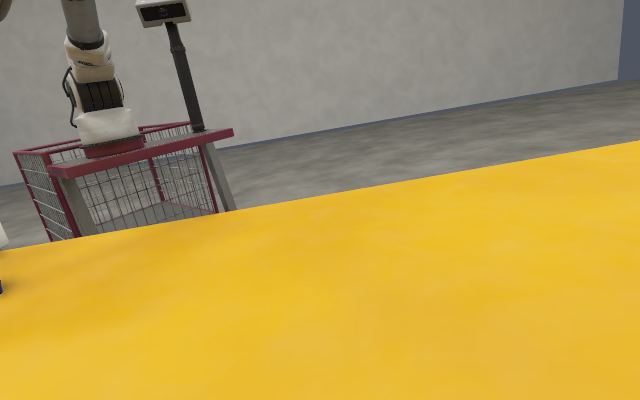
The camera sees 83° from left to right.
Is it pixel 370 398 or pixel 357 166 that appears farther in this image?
pixel 357 166

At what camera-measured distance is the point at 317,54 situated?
7.269 meters

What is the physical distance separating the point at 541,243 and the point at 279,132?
7.575 meters

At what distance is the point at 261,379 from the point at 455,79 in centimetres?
830.3

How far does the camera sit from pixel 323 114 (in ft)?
25.027

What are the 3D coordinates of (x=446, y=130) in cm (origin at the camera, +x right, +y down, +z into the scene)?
(186.6, -102.5, 532.3)

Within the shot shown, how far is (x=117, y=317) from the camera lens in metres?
0.338

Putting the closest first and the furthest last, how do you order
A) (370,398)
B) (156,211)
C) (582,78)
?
(370,398), (156,211), (582,78)

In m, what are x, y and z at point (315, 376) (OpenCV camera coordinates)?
(-0.003, 0.113, 0.230)

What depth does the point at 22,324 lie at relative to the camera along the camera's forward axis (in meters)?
0.354

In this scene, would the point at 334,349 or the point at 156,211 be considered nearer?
the point at 334,349

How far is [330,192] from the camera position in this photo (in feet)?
10.853

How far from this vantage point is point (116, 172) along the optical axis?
267.24 inches

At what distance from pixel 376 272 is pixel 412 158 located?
12.650 ft

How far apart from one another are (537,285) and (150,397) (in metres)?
0.290

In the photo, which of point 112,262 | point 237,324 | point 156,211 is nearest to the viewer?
point 237,324

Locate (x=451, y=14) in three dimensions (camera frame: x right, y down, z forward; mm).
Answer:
(2617, -3692, 7183)

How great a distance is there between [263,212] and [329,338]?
1.070 ft

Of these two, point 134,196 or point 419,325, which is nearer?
point 419,325

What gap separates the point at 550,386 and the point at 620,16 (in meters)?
10.116

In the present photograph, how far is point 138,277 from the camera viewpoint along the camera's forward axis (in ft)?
1.355

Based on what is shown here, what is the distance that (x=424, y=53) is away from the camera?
7.375 meters

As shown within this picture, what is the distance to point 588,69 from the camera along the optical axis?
7.649 metres
